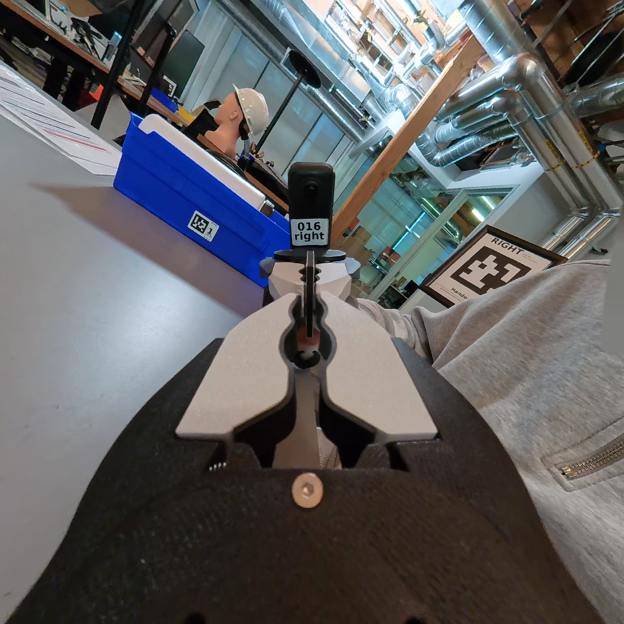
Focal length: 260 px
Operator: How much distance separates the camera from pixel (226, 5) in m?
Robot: 4.87m
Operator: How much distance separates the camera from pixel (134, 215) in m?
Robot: 0.36m
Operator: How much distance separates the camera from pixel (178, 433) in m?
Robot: 0.06m
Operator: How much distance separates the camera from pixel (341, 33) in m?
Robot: 3.54m
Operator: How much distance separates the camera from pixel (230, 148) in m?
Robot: 1.59m
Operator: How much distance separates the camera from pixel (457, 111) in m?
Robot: 2.57m
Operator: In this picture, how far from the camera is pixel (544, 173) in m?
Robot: 2.60m
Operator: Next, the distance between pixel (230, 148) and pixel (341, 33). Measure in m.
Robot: 3.50m
